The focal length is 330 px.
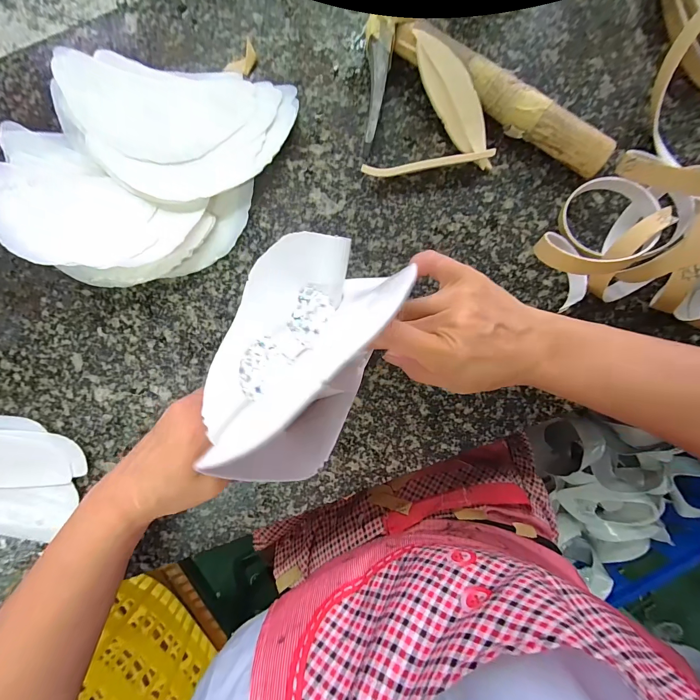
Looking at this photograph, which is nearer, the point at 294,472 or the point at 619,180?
the point at 294,472

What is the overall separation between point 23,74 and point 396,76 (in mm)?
260

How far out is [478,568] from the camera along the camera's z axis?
0.591 feet

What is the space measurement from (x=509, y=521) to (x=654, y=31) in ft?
1.368

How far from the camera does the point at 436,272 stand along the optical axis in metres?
0.205

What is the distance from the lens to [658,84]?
0.222m

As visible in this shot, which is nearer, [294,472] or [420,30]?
[294,472]

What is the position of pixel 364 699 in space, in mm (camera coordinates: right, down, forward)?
(6, 153, 144)

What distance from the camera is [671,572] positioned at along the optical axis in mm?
775

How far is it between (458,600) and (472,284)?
0.170m

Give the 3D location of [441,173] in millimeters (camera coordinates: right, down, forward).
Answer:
(66, -128, 239)

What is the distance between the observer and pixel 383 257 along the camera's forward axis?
0.802 feet

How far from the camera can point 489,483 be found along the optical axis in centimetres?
33.1

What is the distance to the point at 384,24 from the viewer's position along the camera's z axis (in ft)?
0.680

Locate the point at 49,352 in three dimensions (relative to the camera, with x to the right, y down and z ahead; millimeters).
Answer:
(-225, 2, 247)

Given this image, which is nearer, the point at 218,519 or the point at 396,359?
the point at 396,359

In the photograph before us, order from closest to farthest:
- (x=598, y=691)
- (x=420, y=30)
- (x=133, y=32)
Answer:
(x=598, y=691) → (x=420, y=30) → (x=133, y=32)

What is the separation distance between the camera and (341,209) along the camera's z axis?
0.241m

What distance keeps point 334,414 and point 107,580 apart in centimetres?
17.1

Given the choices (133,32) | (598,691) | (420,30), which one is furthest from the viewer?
(133,32)

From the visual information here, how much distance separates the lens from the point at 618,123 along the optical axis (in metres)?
0.238

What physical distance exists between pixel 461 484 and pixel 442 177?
0.910 ft

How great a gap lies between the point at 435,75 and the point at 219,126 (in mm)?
147
